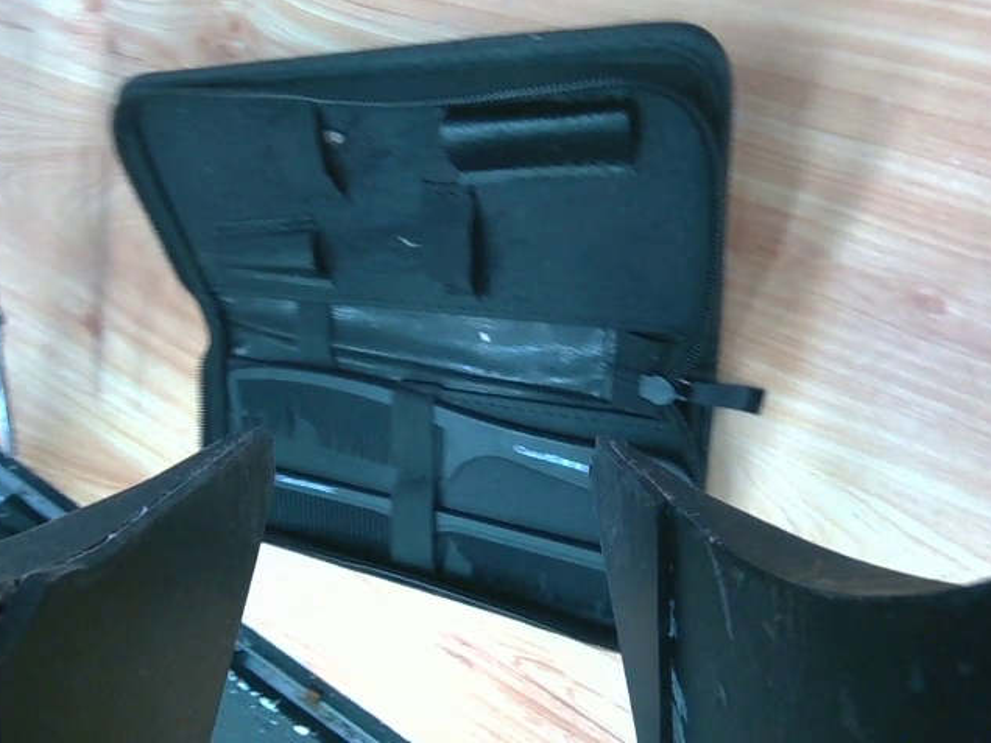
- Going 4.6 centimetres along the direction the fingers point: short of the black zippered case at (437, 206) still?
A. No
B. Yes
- B
